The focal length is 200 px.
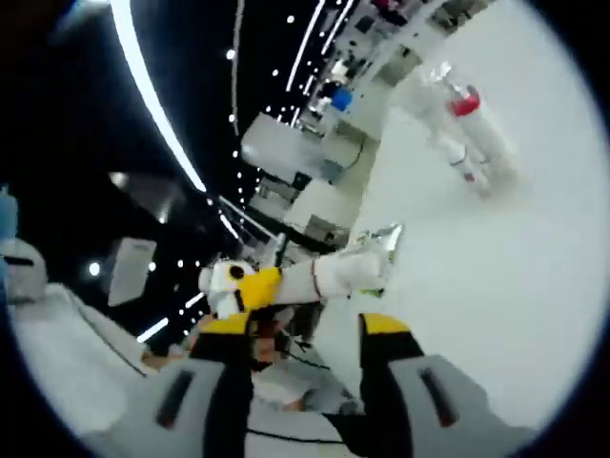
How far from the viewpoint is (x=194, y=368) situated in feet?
0.17

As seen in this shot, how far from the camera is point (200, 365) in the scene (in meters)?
0.05

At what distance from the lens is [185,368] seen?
50 mm
